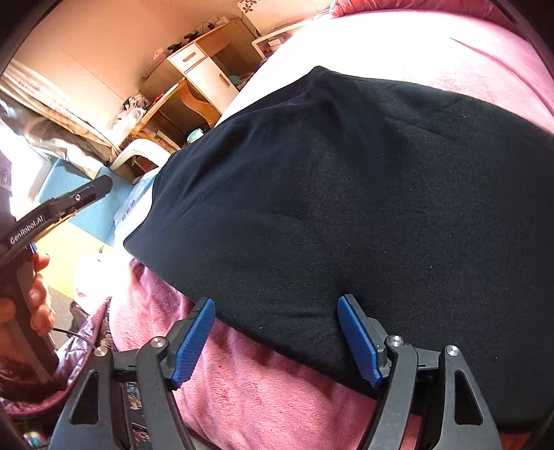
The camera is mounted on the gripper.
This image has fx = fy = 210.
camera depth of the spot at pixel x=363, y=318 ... 8.4 centimetres
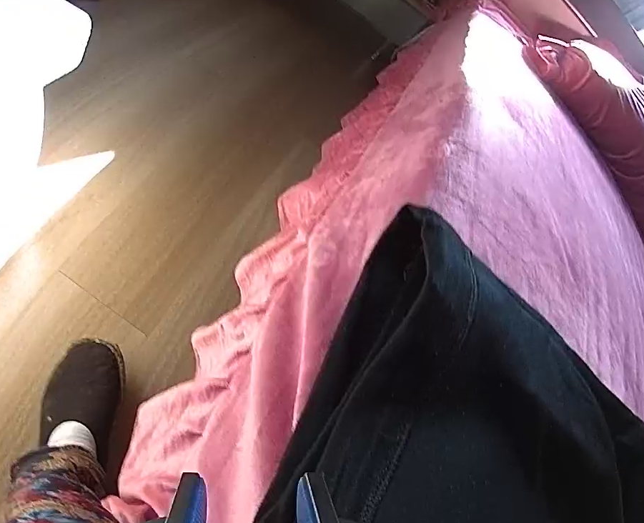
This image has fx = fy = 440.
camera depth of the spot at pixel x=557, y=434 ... 21.5 centimetres
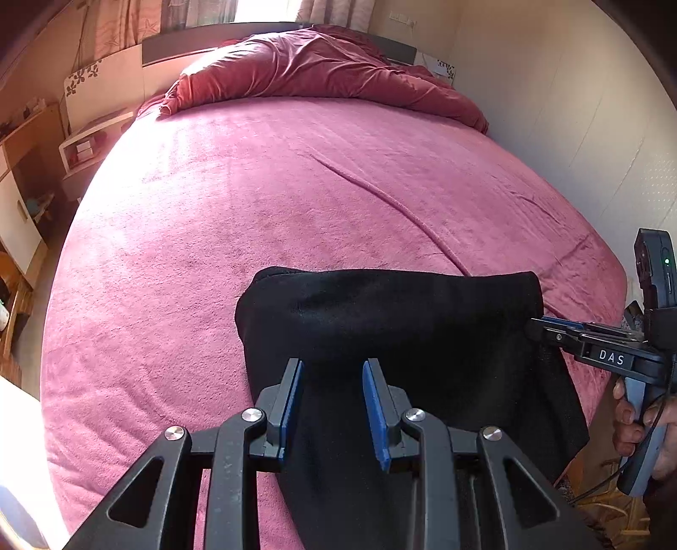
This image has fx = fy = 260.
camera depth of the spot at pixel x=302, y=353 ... 14.8 centimetres
